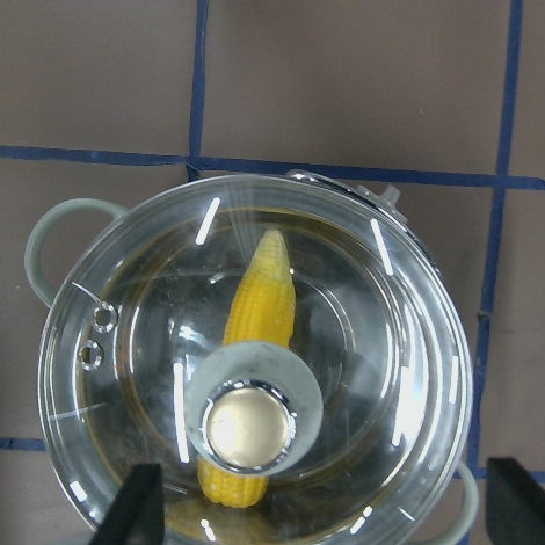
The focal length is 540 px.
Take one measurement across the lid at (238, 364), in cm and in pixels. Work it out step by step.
Physical size ≈ 24.1 cm
Edges: (40, 364), (470, 364)
Apparent size = 470 − 40 = 430 px
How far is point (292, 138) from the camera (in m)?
0.421
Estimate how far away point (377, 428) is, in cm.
37.5
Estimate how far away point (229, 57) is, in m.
0.417
